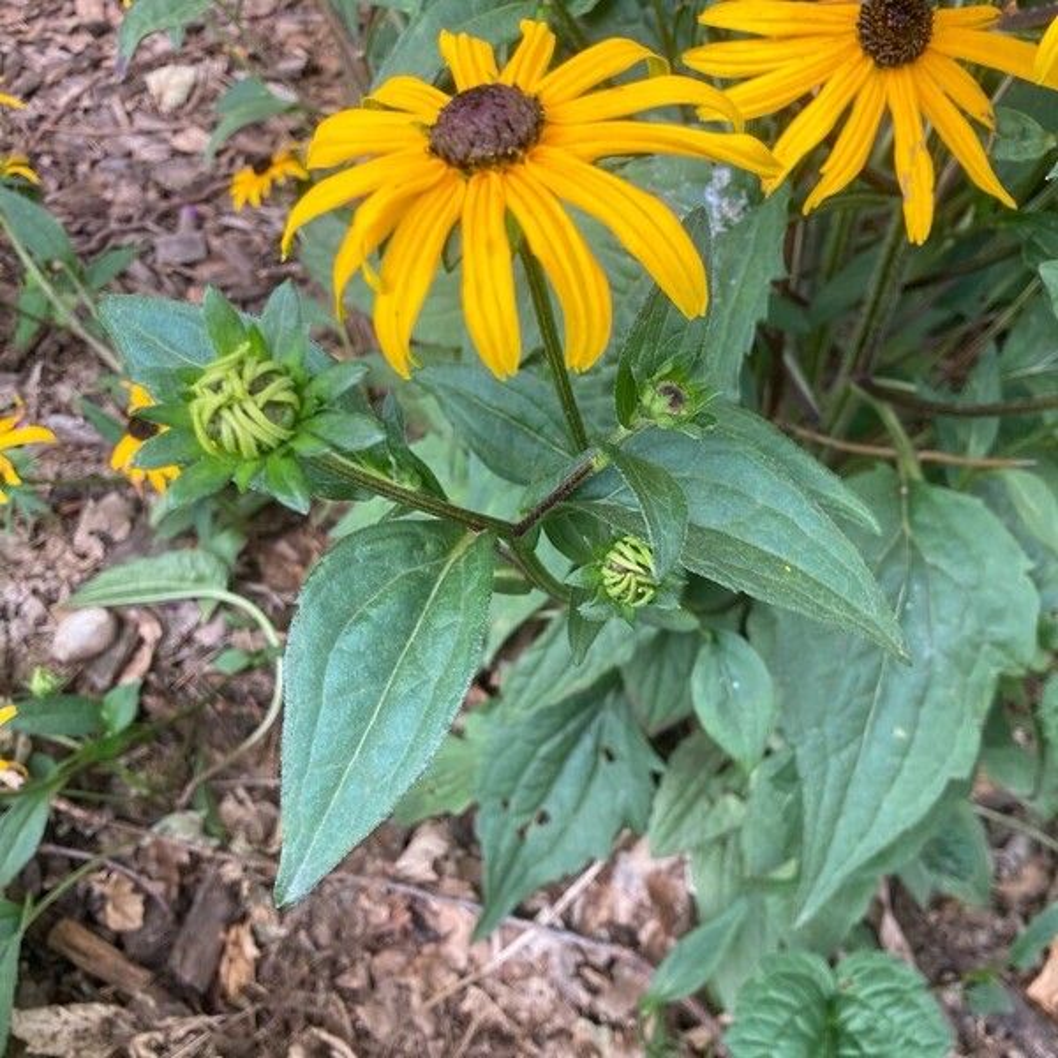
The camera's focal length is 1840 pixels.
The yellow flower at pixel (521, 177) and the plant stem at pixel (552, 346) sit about 2.4 centimeters from each other.
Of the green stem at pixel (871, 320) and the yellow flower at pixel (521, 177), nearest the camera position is the yellow flower.
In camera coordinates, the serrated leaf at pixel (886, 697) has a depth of 34.5 centimeters.
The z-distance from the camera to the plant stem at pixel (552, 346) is 25.7 centimeters.
